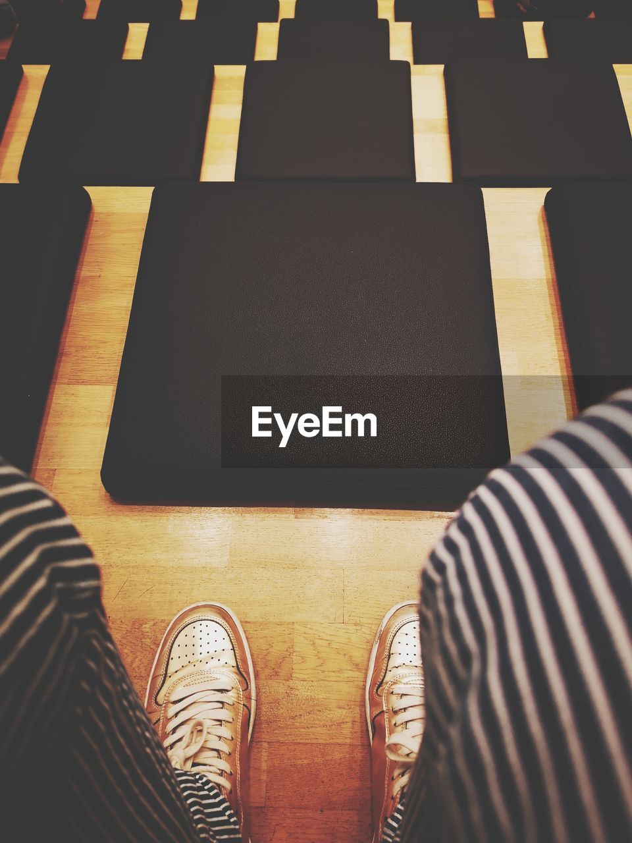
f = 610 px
Please report the distance between the lens and the black seat cushion at (x=311, y=344). Roughly is fine. Don't use digits.
Answer: Sixty-three centimetres
I need the width of the perforated toe cap at (x=201, y=646). Roughly is fine. Don't use digits.
Answer: Six centimetres
Please check if the black seat cushion at (x=311, y=344)'s width goes beyond 57 centimetres. Return a boolean.
Answer: False
